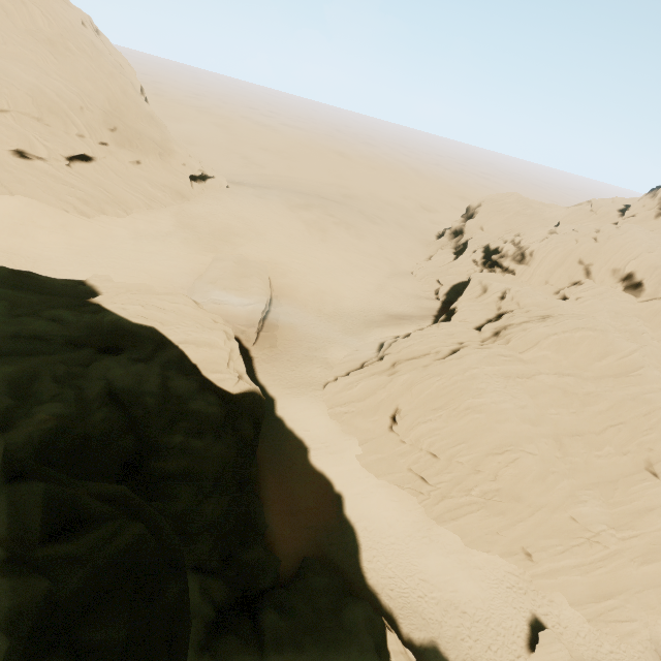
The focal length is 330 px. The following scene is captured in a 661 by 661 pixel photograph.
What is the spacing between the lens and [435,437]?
2523 centimetres

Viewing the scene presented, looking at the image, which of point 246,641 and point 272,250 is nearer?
point 246,641

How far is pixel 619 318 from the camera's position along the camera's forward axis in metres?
35.1

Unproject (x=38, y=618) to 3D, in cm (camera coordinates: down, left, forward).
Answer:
(329, 334, 379)

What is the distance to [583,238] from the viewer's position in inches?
1635

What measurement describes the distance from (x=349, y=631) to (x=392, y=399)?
15.8 m

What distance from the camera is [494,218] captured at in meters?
66.8

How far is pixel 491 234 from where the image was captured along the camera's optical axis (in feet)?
212

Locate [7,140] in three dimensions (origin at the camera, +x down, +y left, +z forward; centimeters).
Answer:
(-1980, 3372, 3453)

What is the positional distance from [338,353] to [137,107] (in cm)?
4270

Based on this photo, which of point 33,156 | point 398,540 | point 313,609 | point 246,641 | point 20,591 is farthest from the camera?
point 33,156

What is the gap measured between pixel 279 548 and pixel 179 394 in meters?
12.8

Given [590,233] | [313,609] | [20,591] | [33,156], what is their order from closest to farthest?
1. [20,591]
2. [313,609]
3. [33,156]
4. [590,233]

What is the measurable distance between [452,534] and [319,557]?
11058 millimetres

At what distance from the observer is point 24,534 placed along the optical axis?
14.7 ft

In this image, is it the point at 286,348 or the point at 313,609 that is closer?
the point at 313,609

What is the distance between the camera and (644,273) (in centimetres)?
3688

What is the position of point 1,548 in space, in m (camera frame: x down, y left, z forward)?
(2.72, 4.09, 4.11)

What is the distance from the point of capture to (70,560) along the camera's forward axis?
462 centimetres

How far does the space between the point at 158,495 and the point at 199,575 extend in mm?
4532

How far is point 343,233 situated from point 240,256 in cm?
2635

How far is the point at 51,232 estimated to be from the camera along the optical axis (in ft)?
120

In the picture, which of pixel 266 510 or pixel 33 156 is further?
pixel 33 156
